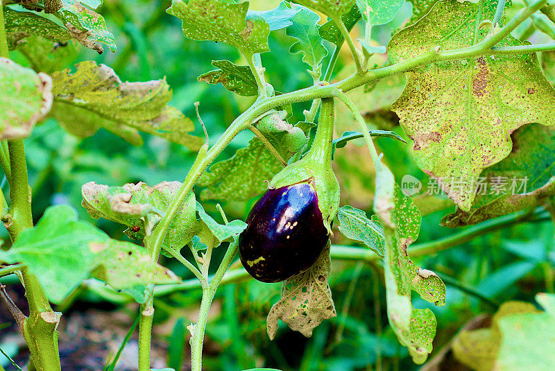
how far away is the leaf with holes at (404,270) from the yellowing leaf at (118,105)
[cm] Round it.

Approximately 31 cm.

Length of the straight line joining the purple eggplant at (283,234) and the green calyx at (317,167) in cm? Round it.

Estimated: 6 cm.

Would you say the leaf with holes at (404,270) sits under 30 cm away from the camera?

No.

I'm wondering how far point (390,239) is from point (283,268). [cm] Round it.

It's about 11 cm.

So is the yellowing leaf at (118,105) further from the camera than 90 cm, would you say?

No.

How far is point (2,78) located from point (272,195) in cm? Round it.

They're about 22 cm apart.

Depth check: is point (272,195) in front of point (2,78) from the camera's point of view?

No.

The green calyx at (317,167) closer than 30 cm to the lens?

No.

